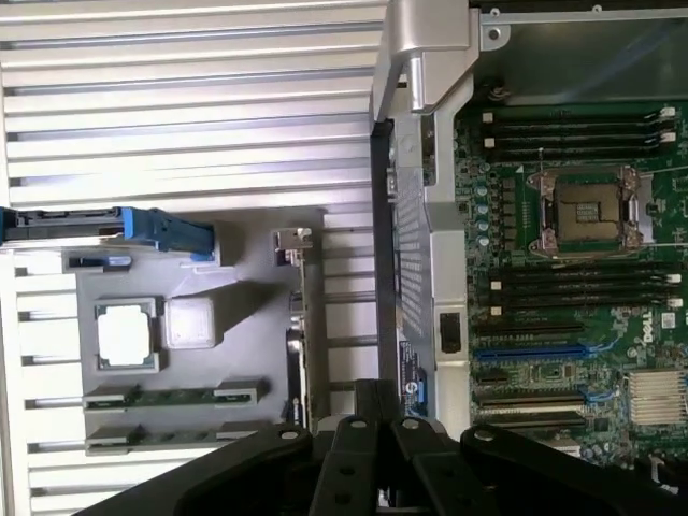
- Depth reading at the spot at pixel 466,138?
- 353 millimetres.
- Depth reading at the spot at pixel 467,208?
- 354 millimetres.
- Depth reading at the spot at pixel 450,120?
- 220 millimetres.
